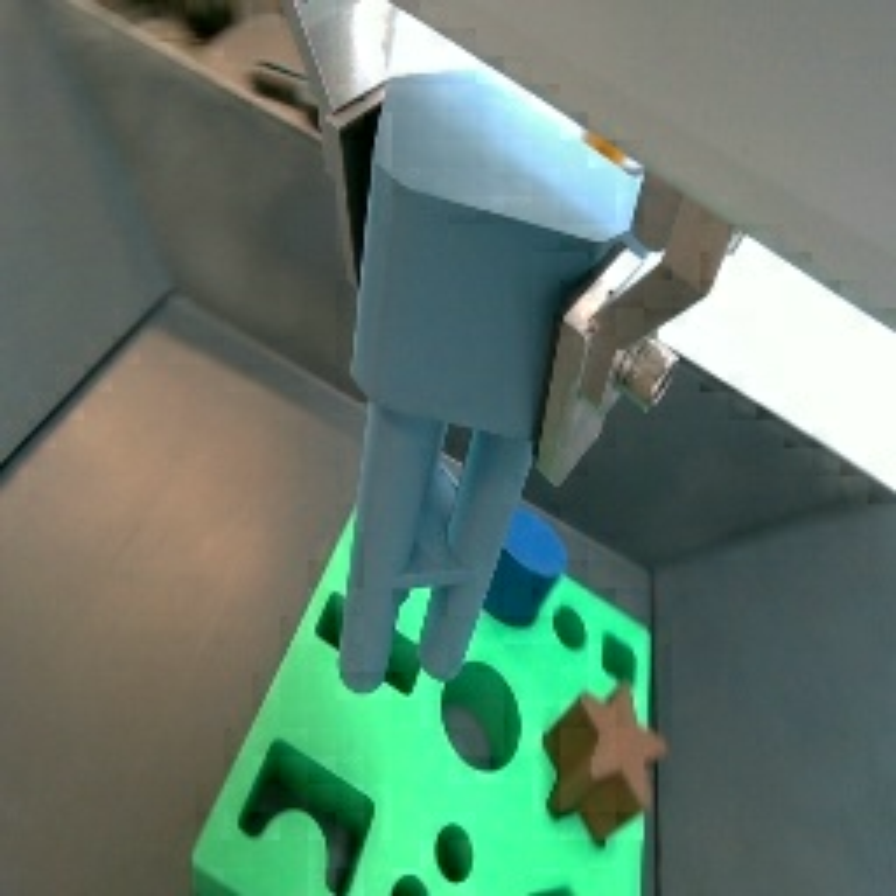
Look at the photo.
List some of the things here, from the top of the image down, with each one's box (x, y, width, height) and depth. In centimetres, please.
1. green shape sorting board: [192, 525, 459, 371]; 30.5 cm
2. brown star block: [542, 686, 123, 158]; 29.4 cm

